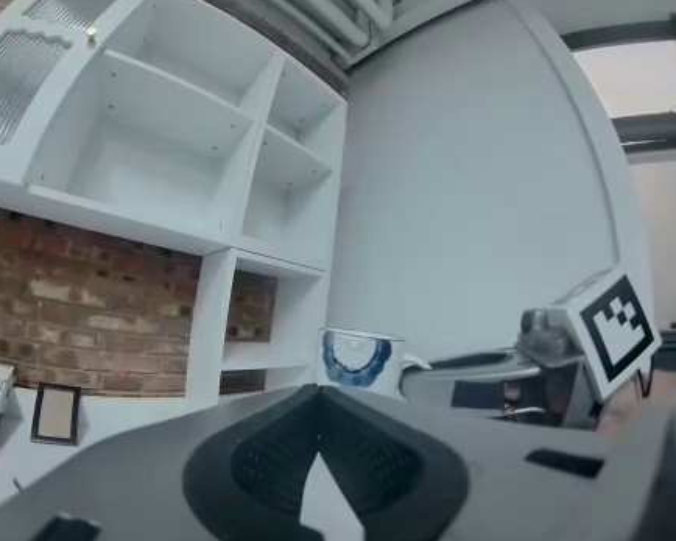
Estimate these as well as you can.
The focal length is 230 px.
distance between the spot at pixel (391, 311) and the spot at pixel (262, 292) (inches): 20
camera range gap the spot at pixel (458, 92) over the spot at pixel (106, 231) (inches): 17
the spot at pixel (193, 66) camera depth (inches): 22
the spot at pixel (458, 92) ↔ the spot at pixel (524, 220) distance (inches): 26
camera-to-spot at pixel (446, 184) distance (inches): 34
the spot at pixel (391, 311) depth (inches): 36
